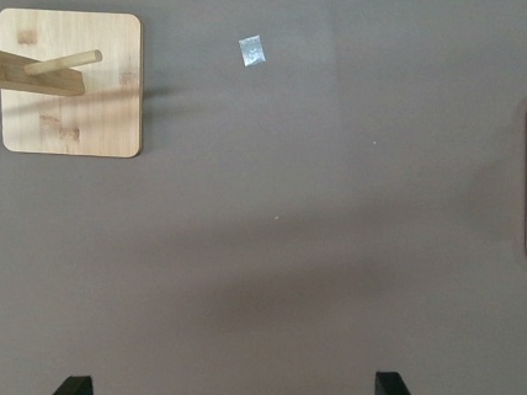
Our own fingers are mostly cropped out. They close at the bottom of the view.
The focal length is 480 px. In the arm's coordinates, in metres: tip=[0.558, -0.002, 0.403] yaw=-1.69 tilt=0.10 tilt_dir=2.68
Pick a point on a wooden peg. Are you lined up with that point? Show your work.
Wooden peg: at (92, 57)
Spot straight below the gripper: (270, 193)
Offset right in the picture ≈ -0.137 m
Offset up in the picture ≈ 0.141 m
Picture right, in the arm's axes = (cos(yaw), sin(yaw)) = (cos(-1.69), sin(-1.69)) = (-0.119, -0.993)
Picture up, in the arm's axes = (-sin(yaw), cos(yaw)) = (0.993, -0.119)
Move = offset right · picture right + offset up · picture up = -0.137 · (-0.119, -0.993) + 0.141 · (0.993, -0.119) = (0.156, 0.119) m
New position = tip + move = (0.558, -0.002) + (0.156, 0.119) = (0.714, 0.117) m
Length of the move = √(0.156² + 0.119²) = 0.196 m
Lined up (within 0.02 m)? 0.196 ≥ 0.02, so no
